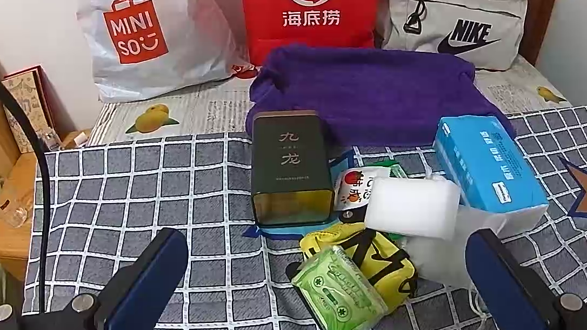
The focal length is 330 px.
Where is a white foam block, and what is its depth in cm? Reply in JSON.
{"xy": [403, 206], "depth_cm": 28.5}
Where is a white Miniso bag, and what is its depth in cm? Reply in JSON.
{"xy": [157, 33], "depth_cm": 41.4}
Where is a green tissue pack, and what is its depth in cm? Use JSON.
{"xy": [346, 305], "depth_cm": 24.1}
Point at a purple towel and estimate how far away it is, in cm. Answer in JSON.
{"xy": [373, 96], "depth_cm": 52.3}
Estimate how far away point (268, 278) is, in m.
0.290
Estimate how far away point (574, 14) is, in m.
0.628
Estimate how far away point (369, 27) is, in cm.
56.3
